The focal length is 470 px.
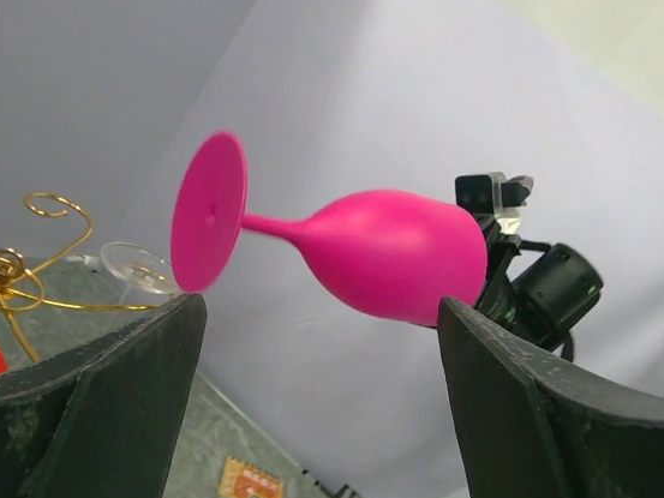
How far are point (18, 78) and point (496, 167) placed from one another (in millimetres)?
750

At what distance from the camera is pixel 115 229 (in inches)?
40.65

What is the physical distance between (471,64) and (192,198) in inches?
29.06

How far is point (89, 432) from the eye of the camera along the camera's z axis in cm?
8.3

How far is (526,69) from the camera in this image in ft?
2.624

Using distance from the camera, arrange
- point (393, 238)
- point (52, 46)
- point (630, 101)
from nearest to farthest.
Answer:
1. point (393, 238)
2. point (52, 46)
3. point (630, 101)

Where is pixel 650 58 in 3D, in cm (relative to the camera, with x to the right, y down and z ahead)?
(54.0, -32.4, 78.2)

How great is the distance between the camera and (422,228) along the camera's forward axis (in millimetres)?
259

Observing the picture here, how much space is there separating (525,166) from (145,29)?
26.47 inches

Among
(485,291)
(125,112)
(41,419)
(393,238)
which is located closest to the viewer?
(41,419)

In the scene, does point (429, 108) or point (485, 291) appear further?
point (429, 108)

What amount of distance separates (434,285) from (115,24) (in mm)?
701

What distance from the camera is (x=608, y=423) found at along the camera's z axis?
60mm

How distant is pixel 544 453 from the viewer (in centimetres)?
7.5

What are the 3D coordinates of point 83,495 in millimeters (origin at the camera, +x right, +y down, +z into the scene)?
(-43, 43, 82)

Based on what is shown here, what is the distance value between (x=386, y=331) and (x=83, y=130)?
0.629m

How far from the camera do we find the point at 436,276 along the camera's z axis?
26.4cm

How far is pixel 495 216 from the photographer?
409 mm

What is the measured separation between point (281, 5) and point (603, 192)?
0.674 m

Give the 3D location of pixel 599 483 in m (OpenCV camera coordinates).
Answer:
(0.036, 0.032, 0.062)

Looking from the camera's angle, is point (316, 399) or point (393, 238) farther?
point (316, 399)

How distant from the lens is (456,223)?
0.900 feet

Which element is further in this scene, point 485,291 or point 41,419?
point 485,291
